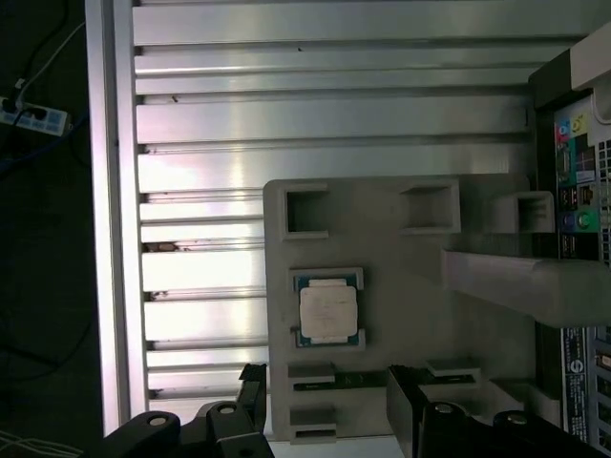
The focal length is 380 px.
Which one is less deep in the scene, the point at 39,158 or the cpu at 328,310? The cpu at 328,310.
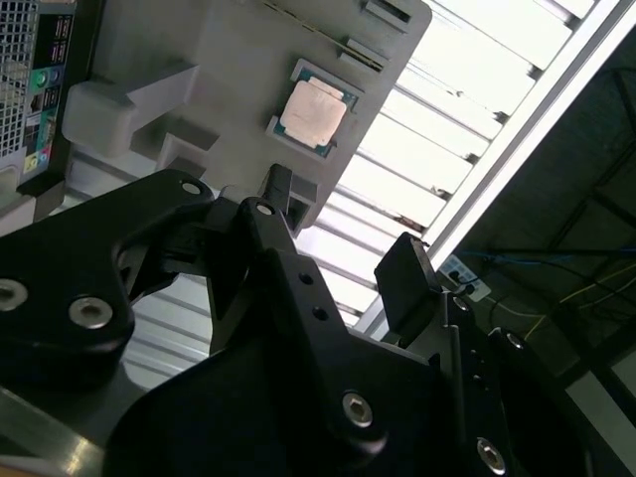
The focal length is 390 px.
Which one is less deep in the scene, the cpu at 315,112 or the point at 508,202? The cpu at 315,112.
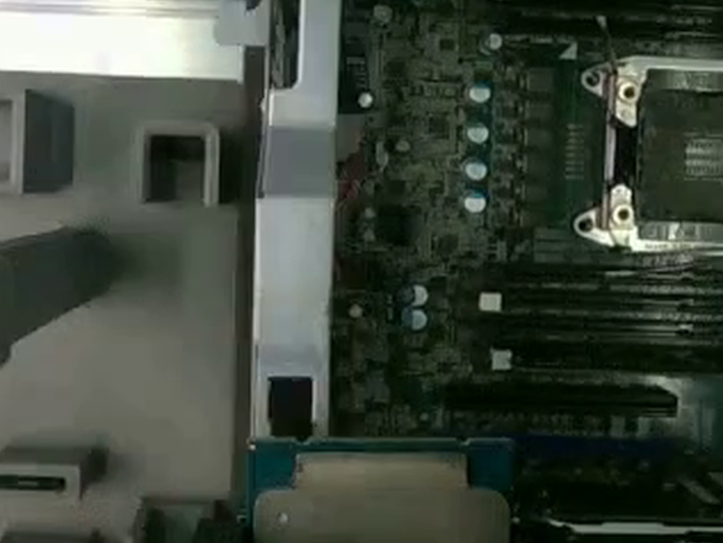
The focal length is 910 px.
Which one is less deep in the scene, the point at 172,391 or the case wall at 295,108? The case wall at 295,108.
